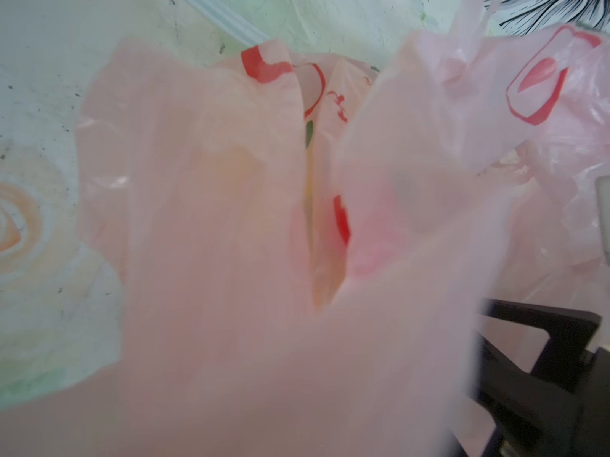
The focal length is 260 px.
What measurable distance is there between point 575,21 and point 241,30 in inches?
19.70

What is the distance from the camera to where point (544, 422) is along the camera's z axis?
76 mm

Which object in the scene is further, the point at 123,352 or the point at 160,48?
the point at 160,48

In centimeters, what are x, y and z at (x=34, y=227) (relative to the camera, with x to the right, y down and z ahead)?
(-12.3, 0.0, 12.3)

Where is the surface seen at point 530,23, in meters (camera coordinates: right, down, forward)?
(0.349, -0.297, 0.371)

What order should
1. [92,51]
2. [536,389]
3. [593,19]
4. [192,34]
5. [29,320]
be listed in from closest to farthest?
[536,389], [29,320], [92,51], [192,34], [593,19]

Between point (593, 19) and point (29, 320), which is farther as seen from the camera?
point (593, 19)

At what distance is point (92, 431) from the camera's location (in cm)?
11.9

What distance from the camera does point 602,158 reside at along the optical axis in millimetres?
148

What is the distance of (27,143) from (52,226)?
3.9cm

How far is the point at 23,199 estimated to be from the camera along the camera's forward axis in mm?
122

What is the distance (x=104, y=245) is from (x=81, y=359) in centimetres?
4.9

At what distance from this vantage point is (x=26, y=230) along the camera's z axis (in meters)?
0.121

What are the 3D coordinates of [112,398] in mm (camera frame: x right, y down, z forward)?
(-88, 73, 124)

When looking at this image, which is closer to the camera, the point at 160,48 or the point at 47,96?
the point at 47,96

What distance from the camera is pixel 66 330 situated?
0.403ft

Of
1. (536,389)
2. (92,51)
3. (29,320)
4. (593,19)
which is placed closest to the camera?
(536,389)

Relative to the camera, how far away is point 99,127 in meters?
0.139

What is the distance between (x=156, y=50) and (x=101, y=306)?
0.137 m

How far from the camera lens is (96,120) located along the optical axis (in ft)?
0.454

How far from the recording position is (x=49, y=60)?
5.24 inches

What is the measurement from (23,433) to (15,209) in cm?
8.8

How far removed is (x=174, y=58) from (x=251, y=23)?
0.216ft
